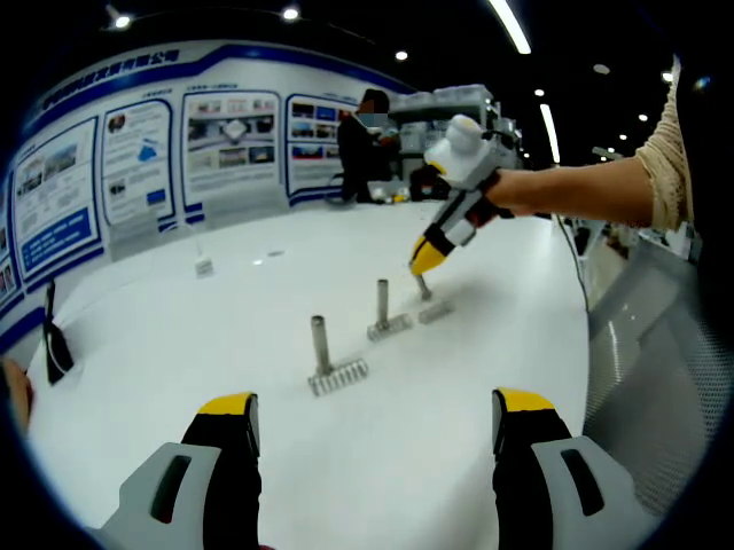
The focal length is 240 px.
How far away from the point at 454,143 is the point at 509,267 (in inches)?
13.11

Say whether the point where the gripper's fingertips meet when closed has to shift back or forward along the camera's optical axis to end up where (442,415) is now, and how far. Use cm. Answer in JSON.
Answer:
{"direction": "forward", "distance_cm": 4.7}

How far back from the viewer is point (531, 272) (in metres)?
0.43

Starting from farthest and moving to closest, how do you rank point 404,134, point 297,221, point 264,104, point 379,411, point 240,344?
point 404,134
point 264,104
point 297,221
point 240,344
point 379,411

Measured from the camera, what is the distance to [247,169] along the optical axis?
1.81m

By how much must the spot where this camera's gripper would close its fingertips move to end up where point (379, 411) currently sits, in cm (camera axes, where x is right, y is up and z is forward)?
(0.3, -4.3, 5.4)

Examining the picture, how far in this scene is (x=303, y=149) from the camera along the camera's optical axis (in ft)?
7.00

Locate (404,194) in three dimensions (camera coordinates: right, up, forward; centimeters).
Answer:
(21.2, 55.0, 146.6)

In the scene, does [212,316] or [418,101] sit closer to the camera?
[212,316]

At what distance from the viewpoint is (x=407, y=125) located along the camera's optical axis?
263.0 centimetres

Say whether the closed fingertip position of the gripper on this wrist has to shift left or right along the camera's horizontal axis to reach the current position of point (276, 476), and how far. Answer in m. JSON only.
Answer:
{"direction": "left", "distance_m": 0.065}

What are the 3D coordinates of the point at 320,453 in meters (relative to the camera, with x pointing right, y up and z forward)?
(-0.035, -0.118, 0.134)

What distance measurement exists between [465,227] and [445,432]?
0.21 meters

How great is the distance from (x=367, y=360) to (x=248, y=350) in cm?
12.8

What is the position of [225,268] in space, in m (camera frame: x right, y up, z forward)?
(-0.305, 0.026, 0.445)

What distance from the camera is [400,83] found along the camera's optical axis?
8.564ft

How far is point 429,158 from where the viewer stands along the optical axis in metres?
0.25

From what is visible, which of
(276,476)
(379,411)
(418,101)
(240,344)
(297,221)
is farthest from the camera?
(418,101)

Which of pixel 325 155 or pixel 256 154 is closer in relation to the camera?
pixel 256 154

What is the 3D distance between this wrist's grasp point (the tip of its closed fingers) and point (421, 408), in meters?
0.08

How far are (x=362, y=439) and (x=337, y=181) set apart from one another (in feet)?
9.00

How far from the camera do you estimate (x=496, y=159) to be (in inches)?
8.82

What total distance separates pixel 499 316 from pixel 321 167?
2.52 m

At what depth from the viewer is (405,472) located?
12.1cm

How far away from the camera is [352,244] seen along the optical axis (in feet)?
1.91

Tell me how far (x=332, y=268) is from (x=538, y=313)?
0.35m

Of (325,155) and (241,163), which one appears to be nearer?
(241,163)
